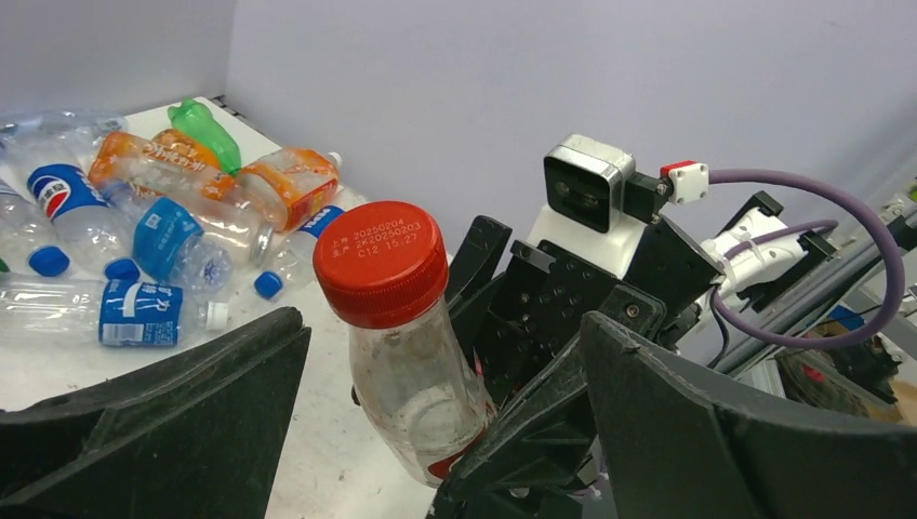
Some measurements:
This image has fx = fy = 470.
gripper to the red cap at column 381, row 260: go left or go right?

left

